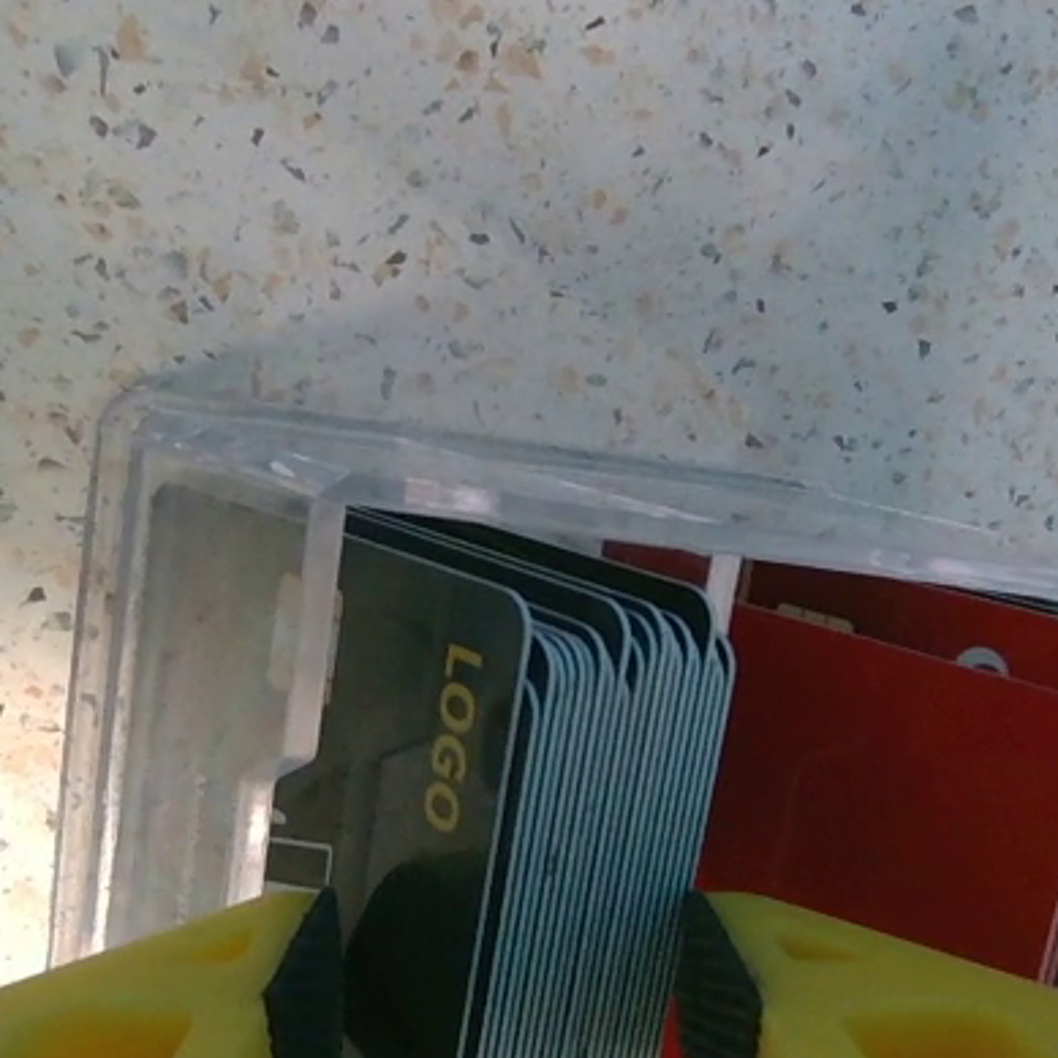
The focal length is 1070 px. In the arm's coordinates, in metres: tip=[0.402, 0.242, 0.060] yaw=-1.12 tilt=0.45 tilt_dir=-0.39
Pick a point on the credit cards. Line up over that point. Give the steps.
Credit cards: pixel (572, 757)
Where the gripper would land: (509, 945)
Error right in the picture ≈ 0.002 m
Error up in the picture ≈ 0.020 m
Picture right, in the arm's axes = (cos(yaw), sin(yaw)) = (cos(-1.12), sin(-1.12)) = (0.436, -0.900)
Picture up, in the arm's axes = (-sin(yaw), cos(yaw)) = (0.900, 0.436)
Move = error right * picture right + error up * picture up = 0.002 * (0.436, -0.900) + 0.020 * (0.900, 0.436) = (0.019, 0.007) m
Goal = tip + move = (0.402, 0.242) + (0.019, 0.007) = (0.421, 0.249) m
Length of the move = sqrt(0.019^2 + 0.007^2) = 0.02025 m
Lined up to begin with (within 0.02 m)? 0.02025 >= 0.02, so no
